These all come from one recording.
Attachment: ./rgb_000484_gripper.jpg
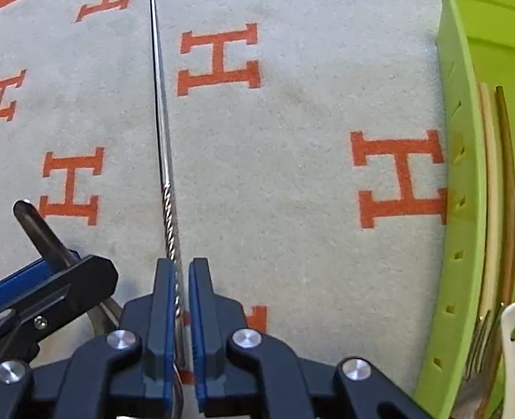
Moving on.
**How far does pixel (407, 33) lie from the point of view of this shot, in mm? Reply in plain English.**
About 165 millimeters.

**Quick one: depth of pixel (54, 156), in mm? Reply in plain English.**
I'd estimate 184 millimeters.

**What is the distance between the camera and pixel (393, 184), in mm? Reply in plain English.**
Pixel (393, 184) sits about 151 millimeters away.

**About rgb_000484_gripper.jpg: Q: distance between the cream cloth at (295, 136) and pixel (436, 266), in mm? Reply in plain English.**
Straight line: 88 millimeters.

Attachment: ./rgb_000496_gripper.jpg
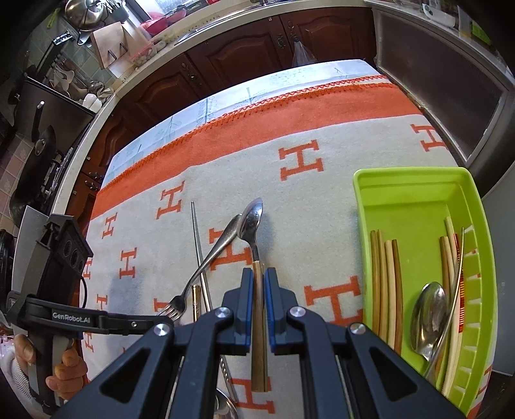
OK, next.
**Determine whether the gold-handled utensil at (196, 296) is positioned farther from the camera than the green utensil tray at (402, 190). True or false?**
true

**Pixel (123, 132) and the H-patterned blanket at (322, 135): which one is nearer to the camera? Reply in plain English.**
The H-patterned blanket at (322, 135) is nearer the lens.

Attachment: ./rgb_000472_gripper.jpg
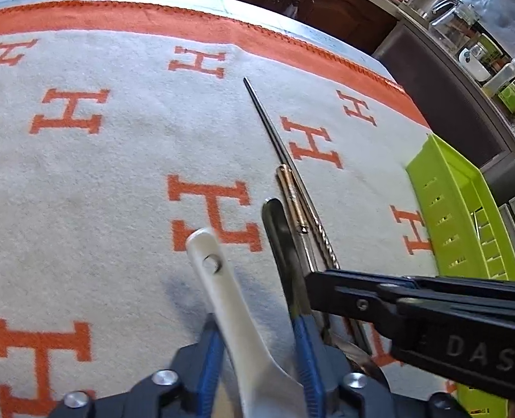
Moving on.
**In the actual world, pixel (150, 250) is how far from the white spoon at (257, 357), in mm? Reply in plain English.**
About 66 millimeters apart.

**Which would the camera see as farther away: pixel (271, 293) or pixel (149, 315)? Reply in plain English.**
Farther: pixel (271, 293)

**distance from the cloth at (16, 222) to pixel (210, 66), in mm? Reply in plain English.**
I get 187 millimeters.

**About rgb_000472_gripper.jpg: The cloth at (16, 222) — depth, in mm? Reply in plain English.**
Approximately 104 millimeters.

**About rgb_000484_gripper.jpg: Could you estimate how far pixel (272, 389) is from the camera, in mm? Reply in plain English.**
67 millimeters, roughly.

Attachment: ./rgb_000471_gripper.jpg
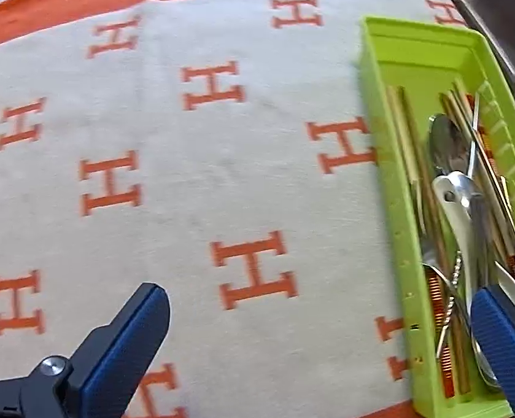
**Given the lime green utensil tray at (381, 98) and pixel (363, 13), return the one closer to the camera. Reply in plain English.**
The lime green utensil tray at (381, 98) is closer to the camera.

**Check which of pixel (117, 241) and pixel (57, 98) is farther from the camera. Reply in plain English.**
Pixel (57, 98), by depth.

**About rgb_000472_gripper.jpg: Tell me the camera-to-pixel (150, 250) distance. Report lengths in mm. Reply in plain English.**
It's 127 millimeters away.

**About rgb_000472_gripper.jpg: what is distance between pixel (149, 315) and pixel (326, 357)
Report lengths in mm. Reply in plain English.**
roughly 73 millimeters

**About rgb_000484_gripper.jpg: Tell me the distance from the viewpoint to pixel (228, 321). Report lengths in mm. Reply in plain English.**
Roughly 92 millimeters.

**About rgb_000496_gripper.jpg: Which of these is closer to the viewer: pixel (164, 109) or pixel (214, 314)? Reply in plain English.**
Pixel (214, 314).

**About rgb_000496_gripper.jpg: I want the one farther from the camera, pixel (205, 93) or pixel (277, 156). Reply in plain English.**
Pixel (205, 93) is the more distant one.

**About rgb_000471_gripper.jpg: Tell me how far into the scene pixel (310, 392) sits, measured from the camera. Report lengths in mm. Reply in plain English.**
Close to 205 millimeters.

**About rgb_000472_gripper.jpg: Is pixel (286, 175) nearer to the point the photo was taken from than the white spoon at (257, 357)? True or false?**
false

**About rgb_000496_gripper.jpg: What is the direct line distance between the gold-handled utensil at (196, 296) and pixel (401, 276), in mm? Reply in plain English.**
roughly 186 millimeters

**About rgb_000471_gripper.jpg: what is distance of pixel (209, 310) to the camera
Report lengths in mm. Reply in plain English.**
Looks like 223 millimeters.

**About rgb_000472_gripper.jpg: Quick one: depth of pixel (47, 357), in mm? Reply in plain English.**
83 millimeters, roughly.

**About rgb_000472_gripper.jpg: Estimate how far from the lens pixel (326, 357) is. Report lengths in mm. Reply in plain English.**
85 millimeters, roughly.

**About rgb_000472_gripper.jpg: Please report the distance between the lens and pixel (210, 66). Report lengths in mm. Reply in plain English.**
The camera is 226 millimeters from pixel (210, 66).

